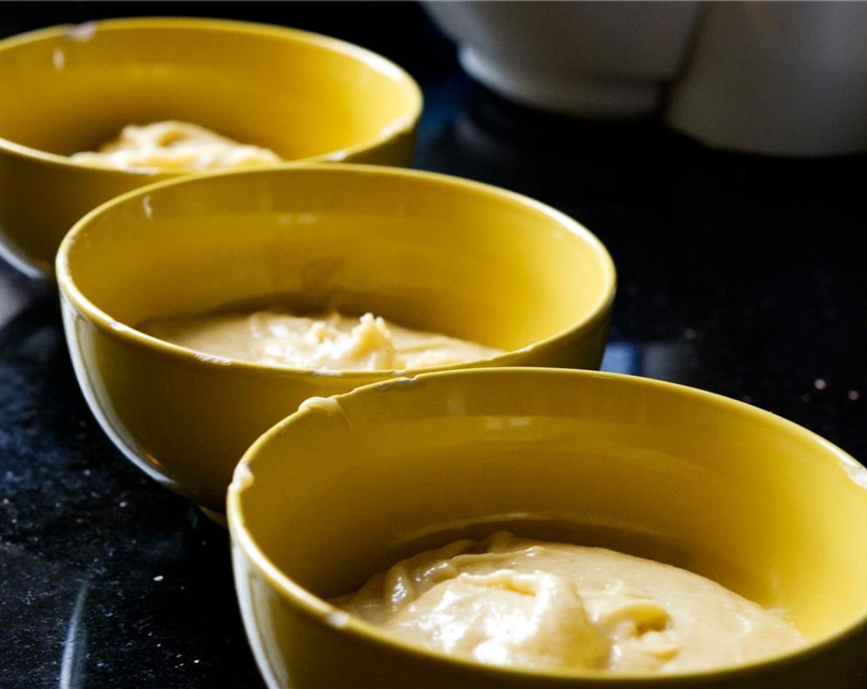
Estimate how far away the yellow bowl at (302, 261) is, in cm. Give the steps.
Endpoints: (101, 430), (586, 229)
Actual span ≈ 15.8 cm
Span in pixels = √((586 − 101)² + (430 − 229)²) = 525 px
Focal length ≈ 2160 px
Depth = focal length × actual span ÷ span in pixels = 2160 × 15.8 ÷ 525 = 65.0 cm
